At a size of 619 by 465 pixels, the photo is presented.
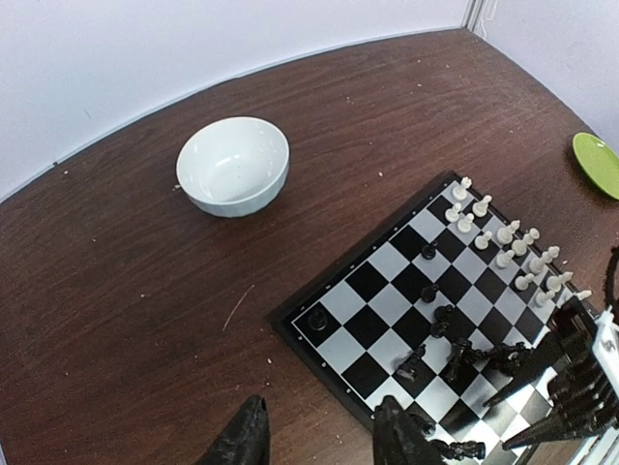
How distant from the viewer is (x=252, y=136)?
0.351 metres

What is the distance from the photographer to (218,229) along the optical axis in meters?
0.349

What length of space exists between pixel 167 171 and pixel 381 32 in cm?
52.1

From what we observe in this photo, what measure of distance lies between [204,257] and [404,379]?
0.766 feet

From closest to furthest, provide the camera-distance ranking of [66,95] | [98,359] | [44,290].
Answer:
[98,359] < [44,290] < [66,95]

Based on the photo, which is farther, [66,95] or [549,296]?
[66,95]

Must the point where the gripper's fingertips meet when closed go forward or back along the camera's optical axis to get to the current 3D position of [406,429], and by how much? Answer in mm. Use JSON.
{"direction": "back", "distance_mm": 22}

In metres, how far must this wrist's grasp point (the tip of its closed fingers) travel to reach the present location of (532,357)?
0.180

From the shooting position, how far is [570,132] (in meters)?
0.473

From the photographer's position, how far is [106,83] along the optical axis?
384 millimetres

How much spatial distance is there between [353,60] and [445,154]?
0.833ft

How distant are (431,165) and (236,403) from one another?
360 millimetres

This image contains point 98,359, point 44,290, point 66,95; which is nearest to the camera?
point 98,359

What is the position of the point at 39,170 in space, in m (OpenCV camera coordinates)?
(-0.476, -0.123, 0.406)

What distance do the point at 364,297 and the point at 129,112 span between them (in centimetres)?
46.5

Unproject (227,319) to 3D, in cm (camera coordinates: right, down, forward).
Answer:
(-8.8, 7.5, 30.3)

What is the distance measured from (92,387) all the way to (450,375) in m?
0.353

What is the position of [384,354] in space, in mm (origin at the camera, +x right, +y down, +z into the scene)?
(59, 100, 276)

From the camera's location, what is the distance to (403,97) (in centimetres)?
47.1

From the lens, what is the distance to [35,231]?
0.341 m

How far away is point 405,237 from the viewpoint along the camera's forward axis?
333mm

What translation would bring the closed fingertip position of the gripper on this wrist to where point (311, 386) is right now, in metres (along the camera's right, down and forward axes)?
(-0.007, 0.077, 0.184)

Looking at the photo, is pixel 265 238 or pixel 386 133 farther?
pixel 386 133

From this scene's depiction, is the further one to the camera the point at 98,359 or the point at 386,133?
the point at 386,133

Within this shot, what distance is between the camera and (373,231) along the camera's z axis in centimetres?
35.5

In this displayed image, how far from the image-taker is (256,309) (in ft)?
1.014

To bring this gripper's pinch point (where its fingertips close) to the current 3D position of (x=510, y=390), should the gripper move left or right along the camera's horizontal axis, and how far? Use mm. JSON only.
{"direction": "right", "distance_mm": 151}
